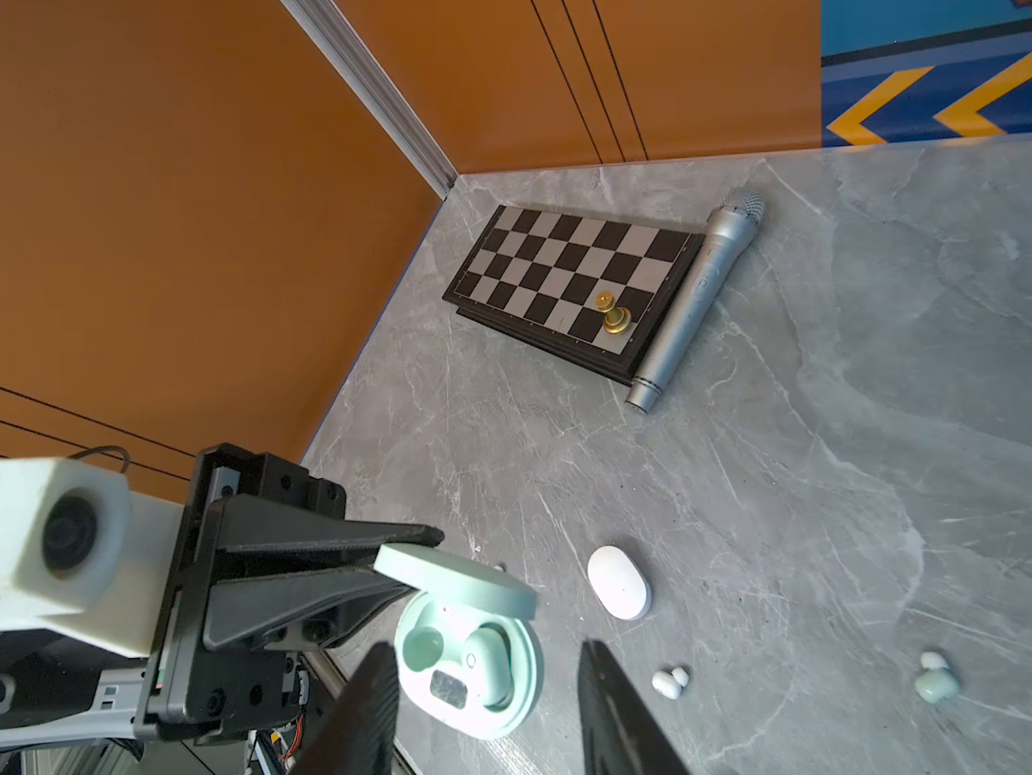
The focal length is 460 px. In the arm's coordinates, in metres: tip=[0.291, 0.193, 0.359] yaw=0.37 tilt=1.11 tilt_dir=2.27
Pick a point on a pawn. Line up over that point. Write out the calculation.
Pawn: pixel (615, 320)
Where the gripper would land: (735, 686)
Gap right in the image ~ -0.025 m
Gap up in the image ~ 0.301 m
Image right, in the arm's axes = (cos(yaw), sin(yaw)) = (cos(0.37), sin(0.37)) = (0.932, 0.362)
Image up, in the arm's axes = (-sin(yaw), cos(yaw)) = (-0.362, 0.932)
Move = gap right * image right + gap up * image up = -0.025 * (0.932, 0.362) + 0.301 * (-0.362, 0.932) = (-0.132, 0.271) m
Goal = tip + move = (0.291, 0.193) + (-0.132, 0.271) = (0.159, 0.464) m
Length of the move = sqrt((-0.132)**2 + 0.271**2) = 0.301 m
Lined up before the move (within 0.02 m)? 0.301 >= 0.02, so no
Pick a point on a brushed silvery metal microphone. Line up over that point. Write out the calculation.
Brushed silvery metal microphone: pixel (691, 300)
Where the gripper would land: (735, 686)
Gap right in the image ~ 0.046 m, after correcting for the viewing angle (in raw pixels, the point is left of the landing spot)
Gap up in the image ~ 0.307 m
Image right, in the arm's axes = (cos(yaw), sin(yaw)) = (cos(0.37), sin(0.37)) = (0.932, 0.362)
Image up, in the arm's axes = (-sin(yaw), cos(yaw)) = (-0.362, 0.932)
Move = gap right * image right + gap up * image up = 0.046 * (0.932, 0.362) + 0.307 * (-0.362, 0.932) = (-0.068, 0.303) m
Goal = tip + move = (0.291, 0.193) + (-0.068, 0.303) = (0.223, 0.496) m
Length of the move = sqrt((-0.068)**2 + 0.303**2) = 0.311 m
Lined up before the move (within 0.02 m)? 0.311 >= 0.02, so no
